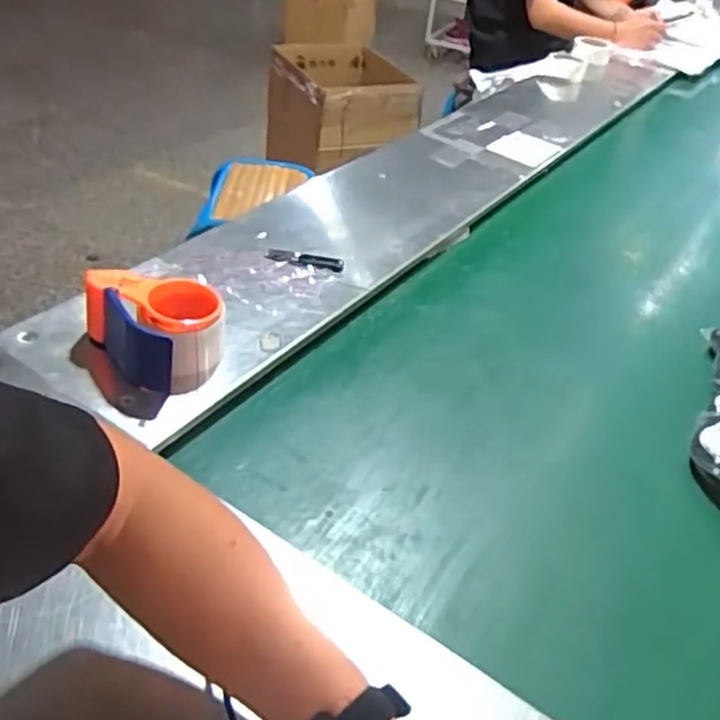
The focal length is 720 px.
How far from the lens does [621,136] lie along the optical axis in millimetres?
1571

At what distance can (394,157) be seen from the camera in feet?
4.172

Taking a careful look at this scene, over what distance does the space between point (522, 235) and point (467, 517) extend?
1.963 ft

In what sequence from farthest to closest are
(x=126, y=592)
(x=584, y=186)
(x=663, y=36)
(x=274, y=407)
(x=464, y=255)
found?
(x=663, y=36) → (x=584, y=186) → (x=464, y=255) → (x=274, y=407) → (x=126, y=592)

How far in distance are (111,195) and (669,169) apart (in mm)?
1841

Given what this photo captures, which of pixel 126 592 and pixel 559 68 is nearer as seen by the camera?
pixel 126 592

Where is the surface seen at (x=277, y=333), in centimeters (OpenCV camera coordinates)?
(-9.6, -3.1, 84.1)

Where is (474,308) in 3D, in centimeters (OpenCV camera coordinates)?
(15.7, -7.0, 98.9)

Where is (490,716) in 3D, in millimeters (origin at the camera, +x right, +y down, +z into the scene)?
(93, 255, 516)

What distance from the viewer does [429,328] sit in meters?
0.928

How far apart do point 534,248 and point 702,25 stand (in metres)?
1.515

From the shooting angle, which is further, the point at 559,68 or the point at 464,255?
the point at 559,68

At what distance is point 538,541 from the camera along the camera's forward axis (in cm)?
68.9

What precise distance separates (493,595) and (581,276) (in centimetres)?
61.0

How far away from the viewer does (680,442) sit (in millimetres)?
788

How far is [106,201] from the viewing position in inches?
98.36

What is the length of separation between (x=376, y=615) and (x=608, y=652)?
0.650ft

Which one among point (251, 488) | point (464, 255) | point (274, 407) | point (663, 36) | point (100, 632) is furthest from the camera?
point (663, 36)

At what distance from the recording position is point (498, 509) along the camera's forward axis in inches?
28.23

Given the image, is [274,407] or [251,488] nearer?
[251,488]

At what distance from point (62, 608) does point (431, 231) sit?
738 millimetres

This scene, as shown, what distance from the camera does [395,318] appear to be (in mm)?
932

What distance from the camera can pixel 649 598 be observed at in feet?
2.129
